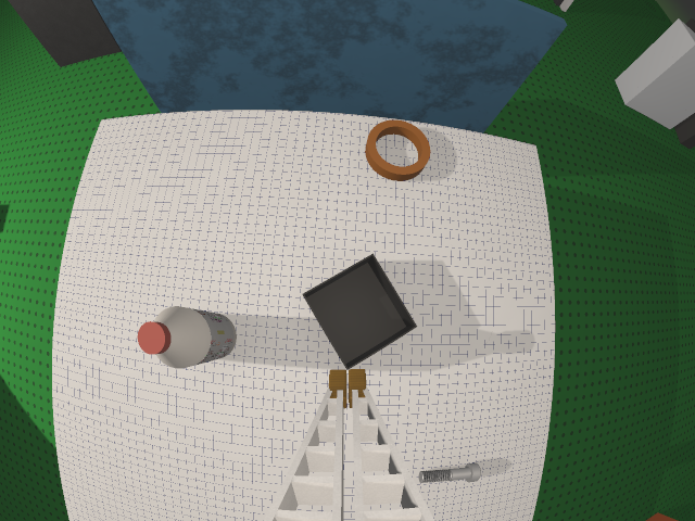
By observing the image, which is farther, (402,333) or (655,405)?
(655,405)

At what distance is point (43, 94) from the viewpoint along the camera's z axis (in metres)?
1.158

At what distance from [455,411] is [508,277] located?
23.0 cm

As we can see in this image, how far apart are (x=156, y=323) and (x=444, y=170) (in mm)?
474

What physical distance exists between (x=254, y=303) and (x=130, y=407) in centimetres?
27.1

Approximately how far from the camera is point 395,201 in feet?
1.669

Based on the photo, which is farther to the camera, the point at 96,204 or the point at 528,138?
the point at 528,138

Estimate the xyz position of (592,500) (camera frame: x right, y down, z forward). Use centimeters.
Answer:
(114.1, 112.1, 95.9)

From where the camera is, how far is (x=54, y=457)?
83.0 centimetres

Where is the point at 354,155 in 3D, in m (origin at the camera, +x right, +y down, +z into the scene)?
(0.011, -0.169, 0.520)

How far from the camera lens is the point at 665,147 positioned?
1436mm

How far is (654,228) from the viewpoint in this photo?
1.273 metres

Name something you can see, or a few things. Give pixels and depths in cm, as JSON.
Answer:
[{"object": "tray", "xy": [359, 310], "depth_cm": 46.7}, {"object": "bolt", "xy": [452, 474], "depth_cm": 40.5}, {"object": "bottle", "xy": [187, 337], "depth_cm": 29.5}]

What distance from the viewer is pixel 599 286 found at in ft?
3.826

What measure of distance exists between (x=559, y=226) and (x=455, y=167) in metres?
0.978

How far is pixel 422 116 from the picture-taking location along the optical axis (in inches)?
31.04

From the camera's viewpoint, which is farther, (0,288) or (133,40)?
(0,288)

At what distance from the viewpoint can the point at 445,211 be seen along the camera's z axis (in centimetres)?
51.3
